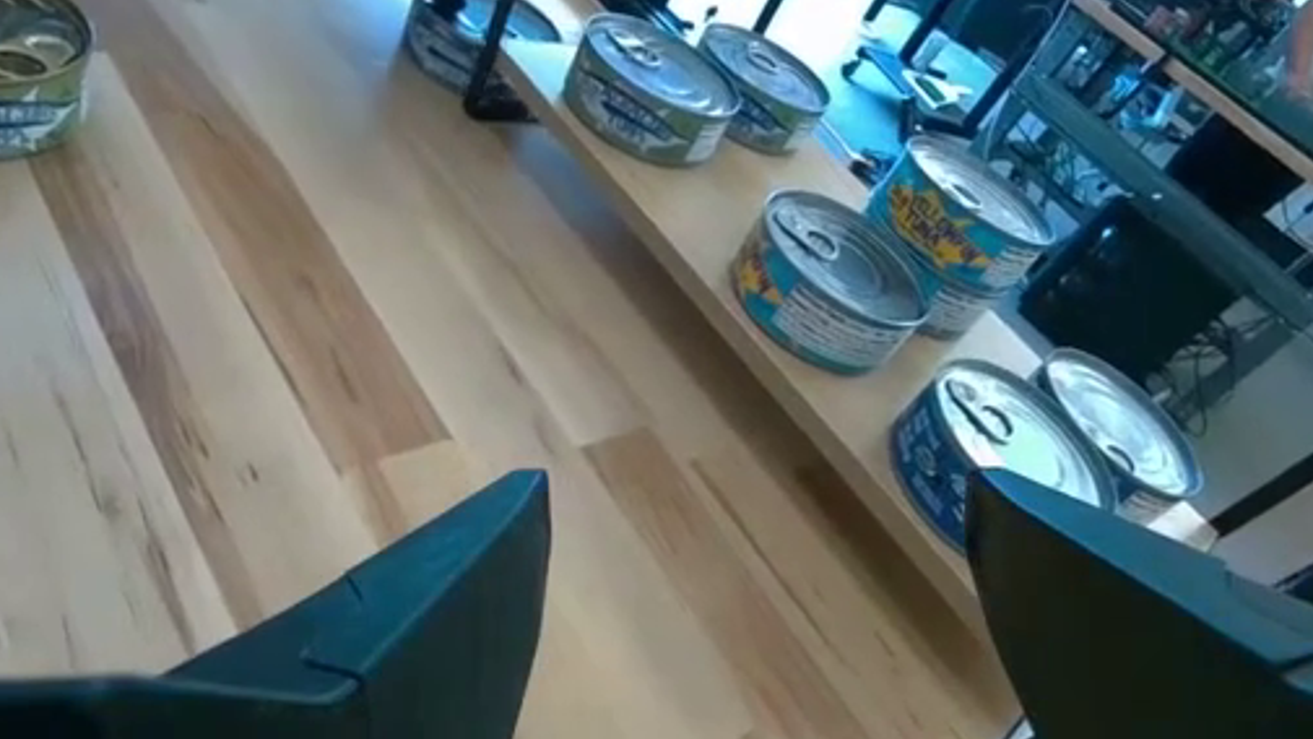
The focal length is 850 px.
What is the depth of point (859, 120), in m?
3.389
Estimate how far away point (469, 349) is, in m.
0.335
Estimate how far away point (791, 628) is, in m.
0.314
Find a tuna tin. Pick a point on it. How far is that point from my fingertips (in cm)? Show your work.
Where the fingertips would meet: pixel (772, 503), depth ≈ 10.9 cm
Tuna tin: pixel (820, 274), depth ≈ 34.7 cm
Forward = object depth - fingertip depth = 34.7 - 10.9 = 23.8 cm
Right of the fingertips ≈ 4.3 cm
Down from the fingertips ≈ -5.3 cm
Straight-line distance = √(forward² + right² + down²) = √(23.8² + 4.3² + (-5.3)²) = 24.8 cm
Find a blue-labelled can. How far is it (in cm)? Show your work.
Location: (971, 227)
Opposite edges: (893, 167), (1020, 275)
Span in pixels = √((1020 - 893)² + (275 - 167)²) = 167 px
True span ≈ 7.9 cm
Distance from the camera = focal length · true span / span in pixels = 850 · 7.9 / 167 = 40.2 cm
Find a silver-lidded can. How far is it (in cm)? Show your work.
Location: (653, 97)
Opposite edges: (574, 56), (723, 130)
Span in pixels = √((723 - 574)² + (130 - 56)²) = 166 px
True span ≈ 8.0 cm
Distance from the camera = focal length · true span / span in pixels = 850 · 8.0 / 166 = 41.0 cm
